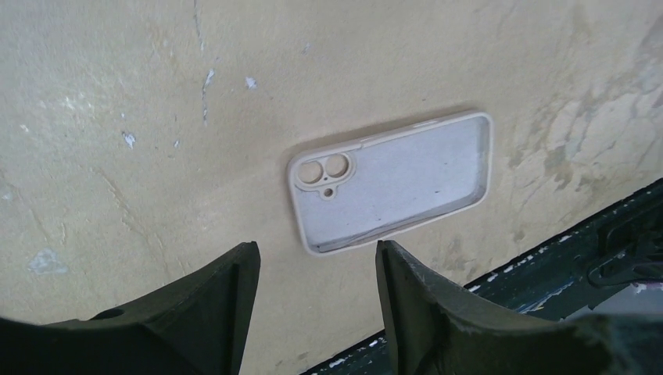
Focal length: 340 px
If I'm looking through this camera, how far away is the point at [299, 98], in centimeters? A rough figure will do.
20 cm.

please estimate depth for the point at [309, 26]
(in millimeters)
186 mm.

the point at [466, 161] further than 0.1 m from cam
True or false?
True.

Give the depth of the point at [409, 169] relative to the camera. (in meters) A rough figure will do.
0.24 m.

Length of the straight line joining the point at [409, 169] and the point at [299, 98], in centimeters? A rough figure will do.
9 cm.

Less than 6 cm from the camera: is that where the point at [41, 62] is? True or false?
False.

